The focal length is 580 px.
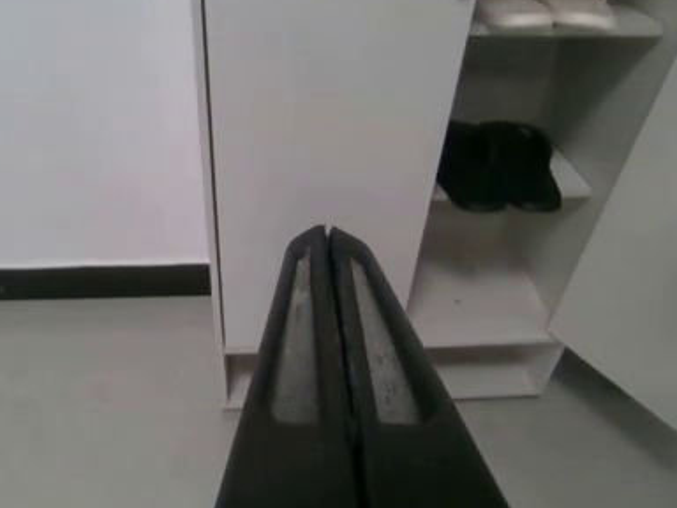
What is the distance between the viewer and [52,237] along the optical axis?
90.5cm

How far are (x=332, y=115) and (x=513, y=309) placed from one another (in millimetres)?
472

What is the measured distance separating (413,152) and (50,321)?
0.692 m

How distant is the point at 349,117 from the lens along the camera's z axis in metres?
0.561

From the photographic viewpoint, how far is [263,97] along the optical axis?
52.7 centimetres

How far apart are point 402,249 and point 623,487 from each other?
49.1 cm

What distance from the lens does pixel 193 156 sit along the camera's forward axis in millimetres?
854

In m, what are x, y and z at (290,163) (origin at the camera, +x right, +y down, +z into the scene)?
(-0.050, -0.090, 0.578)

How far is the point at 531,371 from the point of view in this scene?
0.934 metres

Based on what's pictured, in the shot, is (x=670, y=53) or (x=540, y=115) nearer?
(x=670, y=53)

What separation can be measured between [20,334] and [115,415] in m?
0.242

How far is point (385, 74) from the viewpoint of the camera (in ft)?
1.774

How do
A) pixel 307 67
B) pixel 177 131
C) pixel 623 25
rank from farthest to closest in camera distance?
pixel 177 131 > pixel 623 25 > pixel 307 67

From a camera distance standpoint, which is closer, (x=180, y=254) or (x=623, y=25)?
(x=623, y=25)

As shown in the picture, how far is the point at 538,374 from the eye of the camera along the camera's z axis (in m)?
0.912

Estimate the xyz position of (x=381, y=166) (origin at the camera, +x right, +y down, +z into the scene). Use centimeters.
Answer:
(4.2, -9.0, 60.6)

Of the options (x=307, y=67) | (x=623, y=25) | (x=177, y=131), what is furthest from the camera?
(x=177, y=131)

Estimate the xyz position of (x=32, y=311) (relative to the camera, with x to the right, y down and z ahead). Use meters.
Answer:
(-0.530, 0.099, 0.949)

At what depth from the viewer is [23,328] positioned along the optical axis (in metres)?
0.918

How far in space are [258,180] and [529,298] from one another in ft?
1.661

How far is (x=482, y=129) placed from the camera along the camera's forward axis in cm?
80.2

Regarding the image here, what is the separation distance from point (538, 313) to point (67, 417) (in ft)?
2.337
